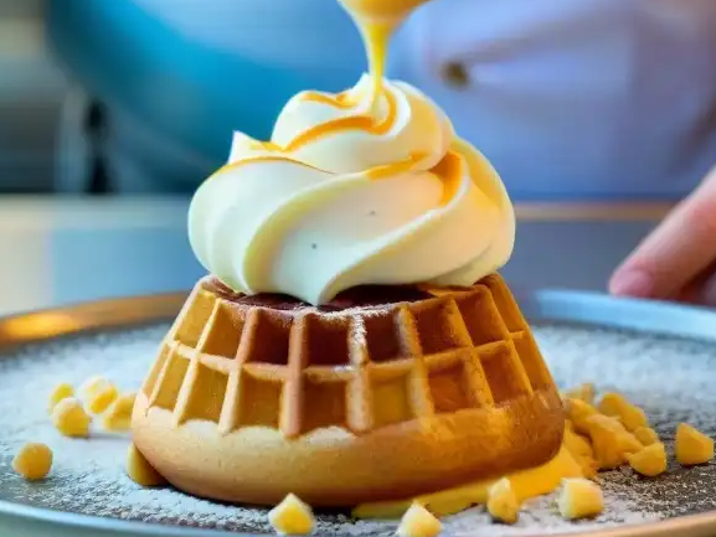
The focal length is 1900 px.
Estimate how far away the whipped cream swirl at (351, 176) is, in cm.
44.7
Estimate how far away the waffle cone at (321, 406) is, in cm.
42.0
